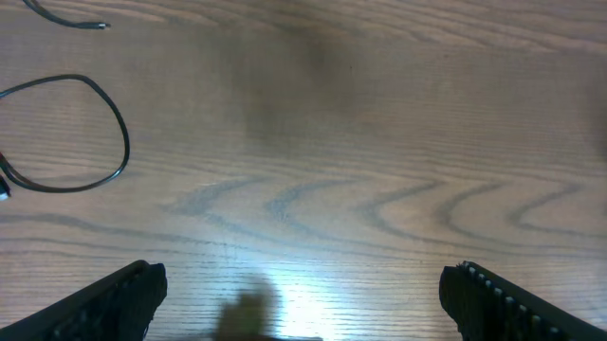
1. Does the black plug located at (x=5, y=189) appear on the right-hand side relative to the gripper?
no
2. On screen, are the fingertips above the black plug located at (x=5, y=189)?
no
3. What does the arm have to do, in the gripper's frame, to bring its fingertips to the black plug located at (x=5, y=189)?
32.4 cm left, 9.1 cm down and 21.5 cm forward
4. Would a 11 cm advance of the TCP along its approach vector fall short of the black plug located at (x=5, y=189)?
yes
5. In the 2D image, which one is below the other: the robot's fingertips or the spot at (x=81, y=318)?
the spot at (x=81, y=318)
